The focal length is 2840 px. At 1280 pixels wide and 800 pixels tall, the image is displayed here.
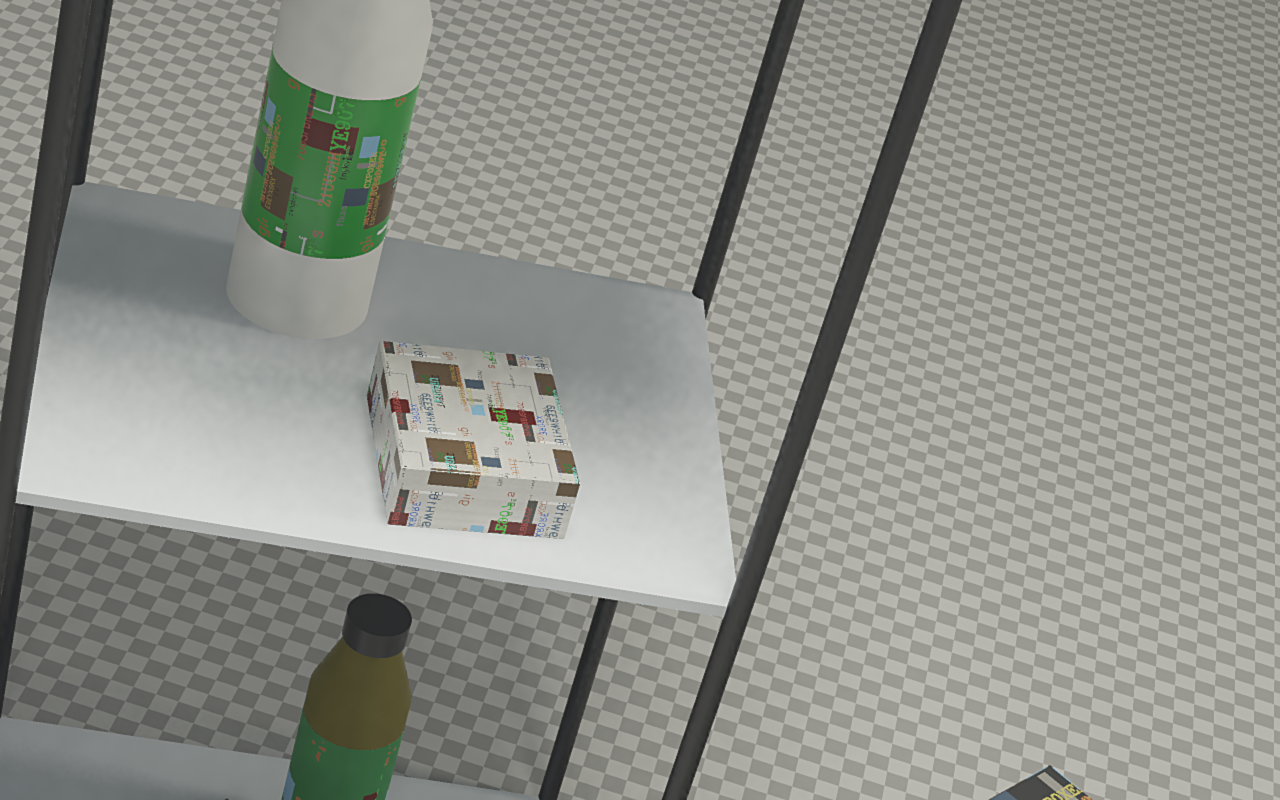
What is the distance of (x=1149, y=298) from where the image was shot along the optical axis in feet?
6.67

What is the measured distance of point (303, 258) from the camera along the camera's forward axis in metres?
1.15

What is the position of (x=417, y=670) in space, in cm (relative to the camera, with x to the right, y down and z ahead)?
(-11.8, 14.4, 151.2)

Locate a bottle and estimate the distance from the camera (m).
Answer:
(355, 708), 1.298 m

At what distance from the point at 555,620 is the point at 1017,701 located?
269 millimetres

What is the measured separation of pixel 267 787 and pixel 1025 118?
3.389 ft

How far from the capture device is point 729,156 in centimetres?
205.4

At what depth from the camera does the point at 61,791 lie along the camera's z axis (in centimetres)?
136.8

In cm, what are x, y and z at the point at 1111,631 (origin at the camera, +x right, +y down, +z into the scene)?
(28.1, 13.8, 169.4)

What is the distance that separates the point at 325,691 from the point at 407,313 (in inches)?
7.92

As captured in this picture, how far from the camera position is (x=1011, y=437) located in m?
1.84

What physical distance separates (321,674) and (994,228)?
35.14 inches

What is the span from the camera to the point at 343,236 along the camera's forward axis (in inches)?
45.10

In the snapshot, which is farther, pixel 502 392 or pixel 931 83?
pixel 502 392

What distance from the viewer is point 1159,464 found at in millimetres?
1858

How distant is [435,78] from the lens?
2.04 m

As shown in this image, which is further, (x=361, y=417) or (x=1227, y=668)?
(x=1227, y=668)

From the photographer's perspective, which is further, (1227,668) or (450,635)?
(1227,668)
